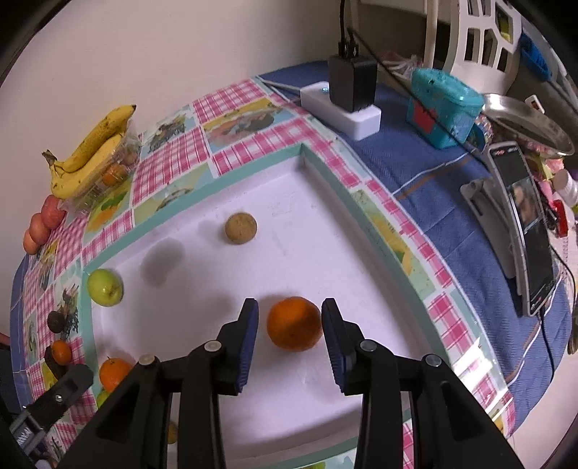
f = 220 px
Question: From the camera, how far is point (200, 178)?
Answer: 23 cm

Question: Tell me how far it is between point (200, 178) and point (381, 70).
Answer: 40 cm

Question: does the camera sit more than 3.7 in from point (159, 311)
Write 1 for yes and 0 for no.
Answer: 1

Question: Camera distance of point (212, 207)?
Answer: 21 cm

